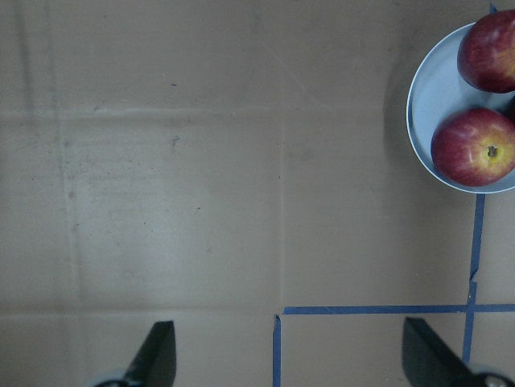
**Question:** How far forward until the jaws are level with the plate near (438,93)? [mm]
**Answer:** 268

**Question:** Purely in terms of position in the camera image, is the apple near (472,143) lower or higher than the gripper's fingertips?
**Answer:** higher

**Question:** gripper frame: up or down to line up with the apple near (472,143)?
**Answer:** up

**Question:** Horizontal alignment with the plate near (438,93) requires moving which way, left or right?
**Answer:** right

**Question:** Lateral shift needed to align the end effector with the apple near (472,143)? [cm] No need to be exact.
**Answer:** right: 19

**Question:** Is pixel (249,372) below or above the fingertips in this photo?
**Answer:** below

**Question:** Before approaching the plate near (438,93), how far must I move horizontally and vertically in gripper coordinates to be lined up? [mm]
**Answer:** right: 183 / up: 142

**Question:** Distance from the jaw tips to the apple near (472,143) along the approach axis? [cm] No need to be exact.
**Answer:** 21

